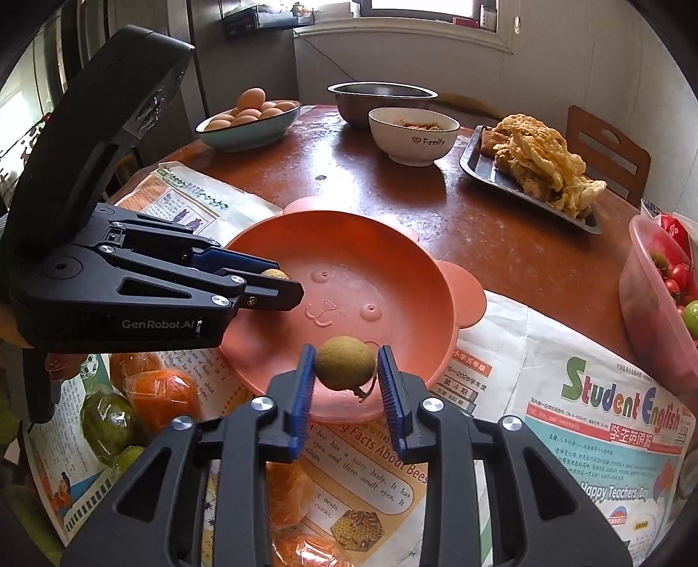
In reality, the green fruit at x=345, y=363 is 2.5 cm wide.
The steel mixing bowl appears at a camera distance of 32.7 cm.
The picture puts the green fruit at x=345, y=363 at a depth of 10.4 cm.
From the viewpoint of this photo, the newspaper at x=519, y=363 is 13.7 cm away.
